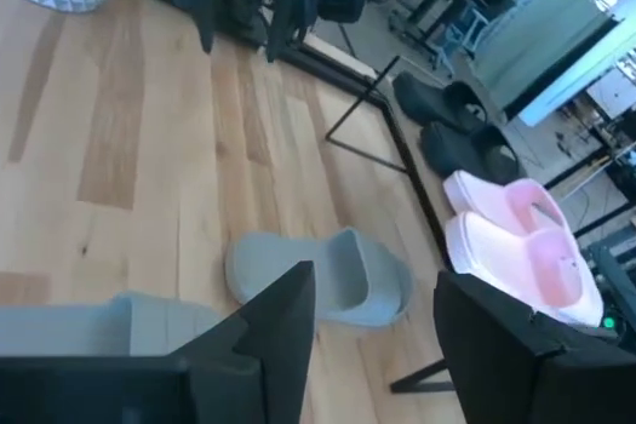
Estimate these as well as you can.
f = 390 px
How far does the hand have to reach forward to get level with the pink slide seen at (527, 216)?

36.4 cm.

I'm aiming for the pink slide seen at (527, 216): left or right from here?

Right.

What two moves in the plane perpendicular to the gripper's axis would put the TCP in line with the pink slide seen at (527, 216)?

Right 22.8 cm and down 12.7 cm.

